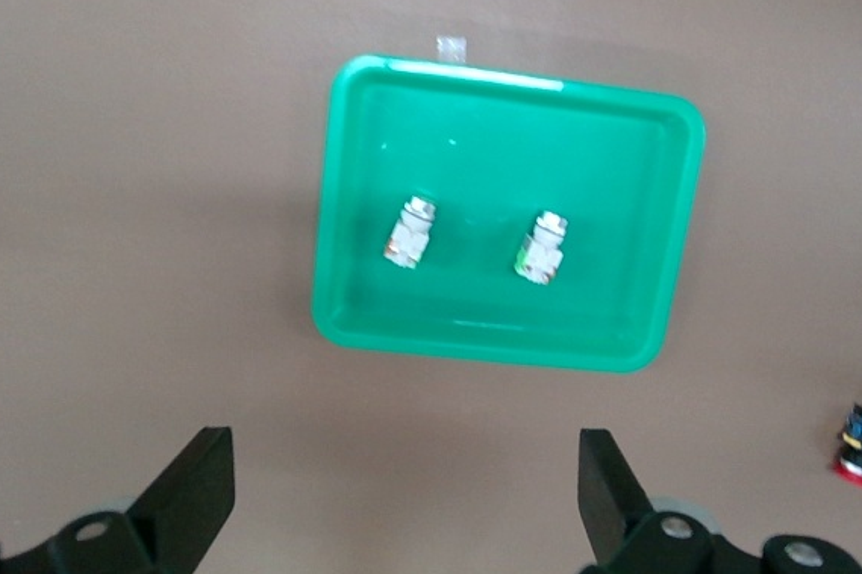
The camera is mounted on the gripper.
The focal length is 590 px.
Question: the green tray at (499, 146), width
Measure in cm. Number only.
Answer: 33.0

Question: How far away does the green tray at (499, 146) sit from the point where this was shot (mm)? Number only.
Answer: 543

